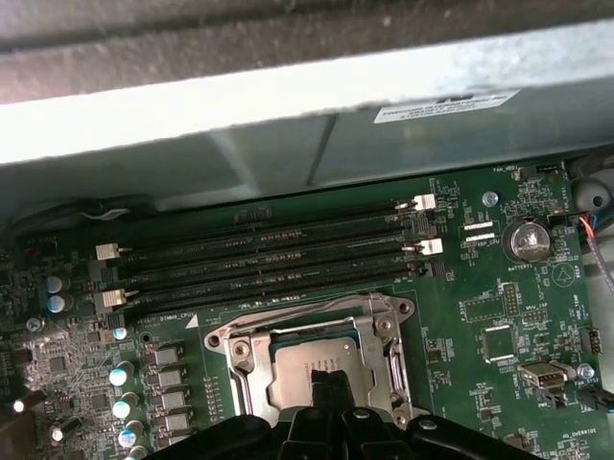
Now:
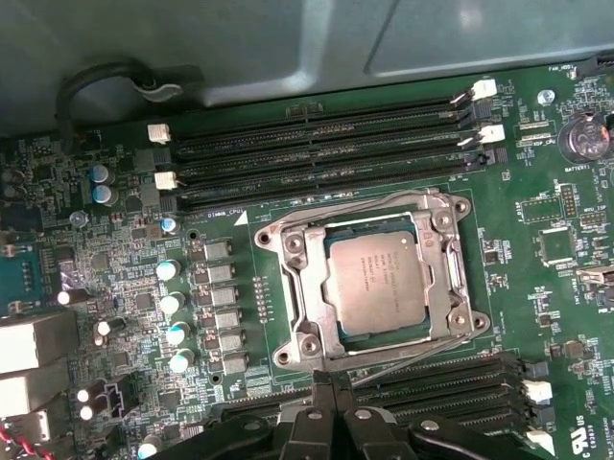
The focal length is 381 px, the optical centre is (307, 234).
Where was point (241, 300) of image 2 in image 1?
[192, 399]
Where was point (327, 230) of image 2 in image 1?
[273, 335]
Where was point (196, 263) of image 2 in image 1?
[148, 364]
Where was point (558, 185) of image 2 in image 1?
[501, 284]
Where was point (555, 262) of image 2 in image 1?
[497, 359]
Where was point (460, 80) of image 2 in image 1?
[406, 184]
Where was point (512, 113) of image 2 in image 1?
[457, 215]
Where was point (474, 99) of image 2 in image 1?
[416, 209]
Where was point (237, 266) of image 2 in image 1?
[188, 367]
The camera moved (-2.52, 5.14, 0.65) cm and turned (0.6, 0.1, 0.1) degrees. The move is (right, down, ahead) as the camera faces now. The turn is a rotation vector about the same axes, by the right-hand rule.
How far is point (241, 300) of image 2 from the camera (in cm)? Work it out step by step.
Match in image 1: (192, 399)
Lens distortion: small
Without the rotation = (192, 399) rotated by (-0.6, -0.1, -0.1) degrees = (191, 404)
Shift in y = 404 - 300 = 104 px
Pixels from centre = 404 - 234 = 170 px
Depth = (focal length · move down - pixels from centre · move ahead) / shift = (381 · 5.14 - 170 · 0.65) / 104 = (1958.34 - 110.5) / 104 = 1847.84 / 104 = 17.8 cm
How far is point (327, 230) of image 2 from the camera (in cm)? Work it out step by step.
Match in image 1: (273, 335)
Lens distortion: small
Without the rotation = (273, 335) rotated by (-0.6, -0.1, -0.1) degrees = (272, 339)
Shift in y = 339 - 230 = 109 px
Pixels from centre = 339 - 234 = 105 px
Depth = (focal length · move down - pixels from centre · move ahead) / shift = (381 · 5.14 - 105 · 0.65) / 109 = (1958.34 - 68.25) / 109 = 1890.09 / 109 = 17.3 cm
